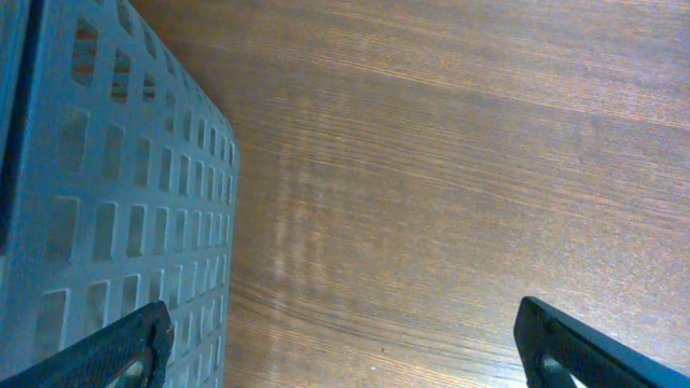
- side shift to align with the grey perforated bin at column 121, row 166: 10.6 cm left
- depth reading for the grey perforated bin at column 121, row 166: 16.5 cm
